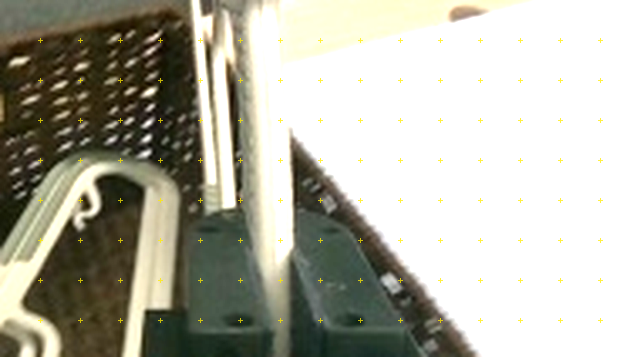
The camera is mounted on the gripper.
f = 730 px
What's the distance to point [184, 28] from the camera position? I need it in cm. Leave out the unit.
36.0
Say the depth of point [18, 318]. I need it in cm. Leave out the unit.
29.2
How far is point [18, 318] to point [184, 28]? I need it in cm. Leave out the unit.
16.1
